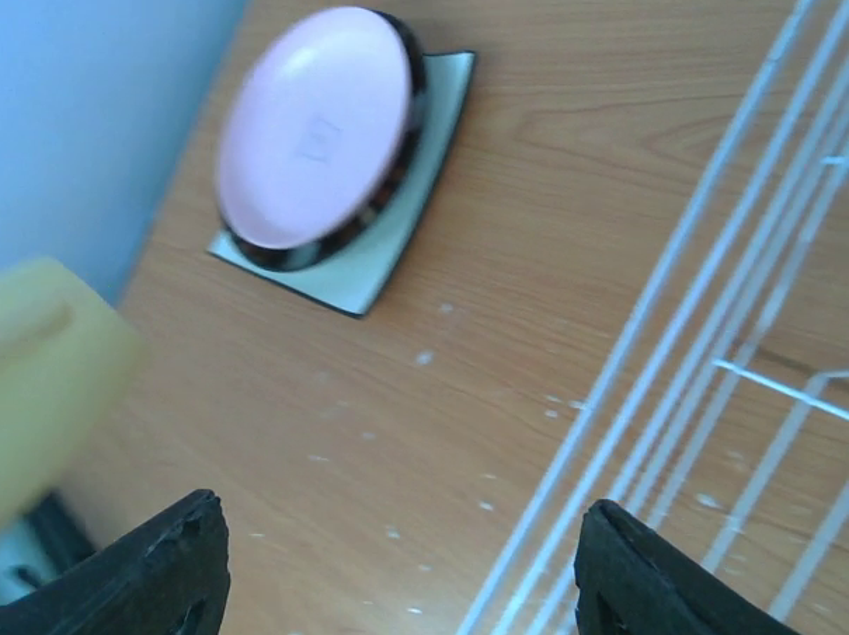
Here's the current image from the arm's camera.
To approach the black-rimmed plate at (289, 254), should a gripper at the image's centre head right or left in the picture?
left
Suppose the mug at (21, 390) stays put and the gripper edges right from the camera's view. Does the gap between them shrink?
no
